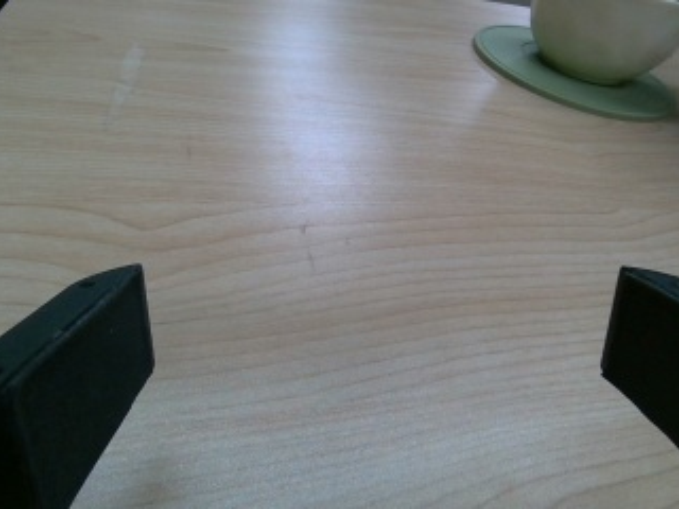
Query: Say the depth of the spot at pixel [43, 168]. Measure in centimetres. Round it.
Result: 18 centimetres
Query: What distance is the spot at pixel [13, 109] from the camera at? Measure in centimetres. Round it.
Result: 20 centimetres
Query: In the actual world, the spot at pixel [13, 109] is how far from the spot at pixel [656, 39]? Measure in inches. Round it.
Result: 15 inches
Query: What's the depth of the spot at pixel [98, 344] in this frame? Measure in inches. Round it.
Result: 3 inches
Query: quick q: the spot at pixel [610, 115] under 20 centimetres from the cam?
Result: No
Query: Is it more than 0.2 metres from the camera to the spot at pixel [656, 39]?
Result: Yes
